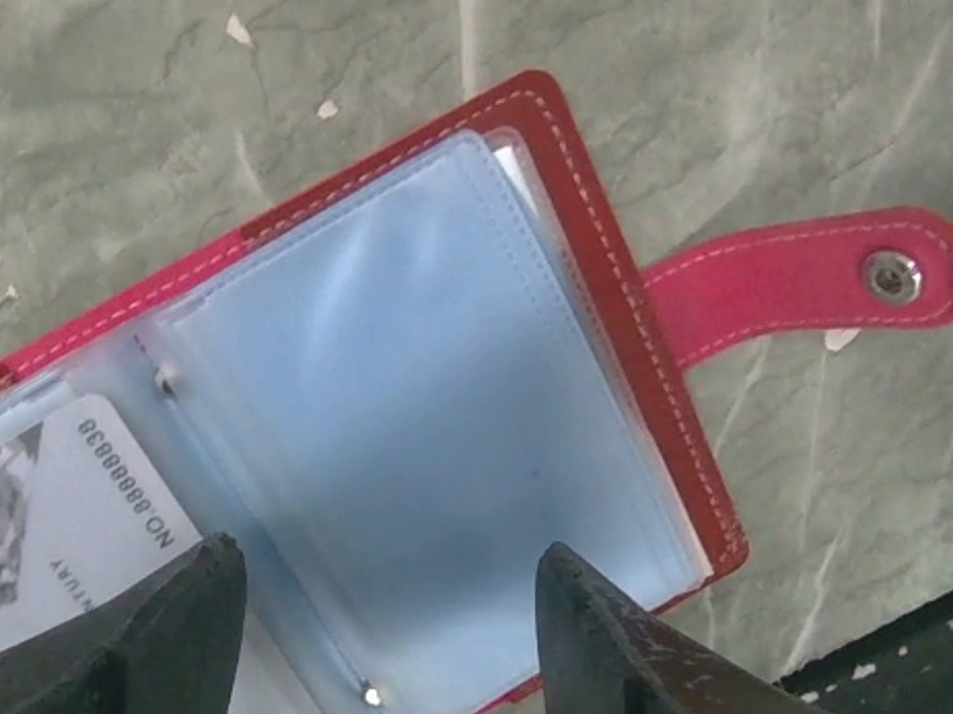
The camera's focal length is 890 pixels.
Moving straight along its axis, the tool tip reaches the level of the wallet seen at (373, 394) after 0.8 inches.
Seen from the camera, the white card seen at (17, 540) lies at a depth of 5.5 inches.
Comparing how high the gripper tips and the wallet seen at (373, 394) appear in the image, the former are lower.
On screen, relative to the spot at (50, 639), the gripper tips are higher.
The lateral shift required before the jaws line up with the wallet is 0.1 inches left.
